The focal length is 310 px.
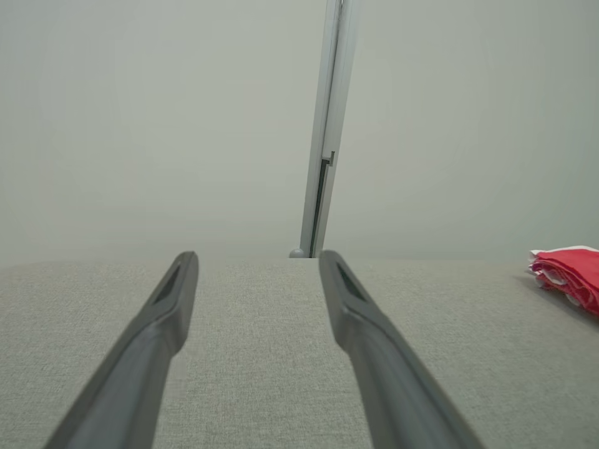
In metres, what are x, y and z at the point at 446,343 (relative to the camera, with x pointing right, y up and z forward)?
(0.152, -0.124, 0.327)

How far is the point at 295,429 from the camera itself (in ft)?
0.718

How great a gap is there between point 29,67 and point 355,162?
748mm

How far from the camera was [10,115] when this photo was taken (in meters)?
0.597

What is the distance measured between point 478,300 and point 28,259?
982 mm

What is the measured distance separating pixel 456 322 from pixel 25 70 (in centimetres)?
89.5

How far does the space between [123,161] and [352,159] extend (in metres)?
0.544

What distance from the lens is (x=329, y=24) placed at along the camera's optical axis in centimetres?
66.7

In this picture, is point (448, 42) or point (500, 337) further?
point (448, 42)

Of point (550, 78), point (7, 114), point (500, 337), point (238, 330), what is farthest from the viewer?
point (550, 78)

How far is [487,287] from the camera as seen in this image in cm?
47.1

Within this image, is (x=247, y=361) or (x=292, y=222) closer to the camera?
(x=247, y=361)

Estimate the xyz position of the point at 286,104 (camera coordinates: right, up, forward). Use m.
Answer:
(-0.030, 0.274, 0.710)

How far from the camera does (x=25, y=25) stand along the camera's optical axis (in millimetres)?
550

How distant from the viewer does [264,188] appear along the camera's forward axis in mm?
772

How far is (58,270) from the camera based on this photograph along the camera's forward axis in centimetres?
39.9

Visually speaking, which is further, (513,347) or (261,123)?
(261,123)

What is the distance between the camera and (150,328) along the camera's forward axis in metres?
0.068

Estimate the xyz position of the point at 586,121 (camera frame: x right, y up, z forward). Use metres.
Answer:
(0.729, 0.261, 0.832)

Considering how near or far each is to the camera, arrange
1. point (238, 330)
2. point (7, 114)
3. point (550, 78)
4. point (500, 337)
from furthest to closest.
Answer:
point (550, 78)
point (7, 114)
point (500, 337)
point (238, 330)

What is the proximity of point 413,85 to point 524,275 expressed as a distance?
461 millimetres

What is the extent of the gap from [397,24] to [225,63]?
1.227 ft

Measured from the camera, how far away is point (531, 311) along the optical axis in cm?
41.2
